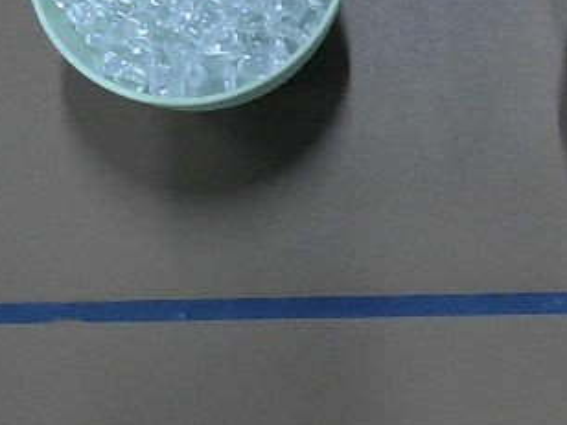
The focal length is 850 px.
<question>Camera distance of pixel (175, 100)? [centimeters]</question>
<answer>I'd estimate 35.3 centimeters.</answer>
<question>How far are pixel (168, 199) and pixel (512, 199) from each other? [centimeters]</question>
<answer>They're about 15.8 centimeters apart.</answer>
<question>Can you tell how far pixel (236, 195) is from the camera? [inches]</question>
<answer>The camera is 15.7 inches from pixel (236, 195).</answer>
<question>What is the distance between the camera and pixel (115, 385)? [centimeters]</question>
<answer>About 39.1 centimeters from the camera.</answer>
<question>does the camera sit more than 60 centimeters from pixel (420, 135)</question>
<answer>No.</answer>
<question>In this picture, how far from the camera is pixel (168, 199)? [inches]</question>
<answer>Approximately 15.9 inches.</answer>
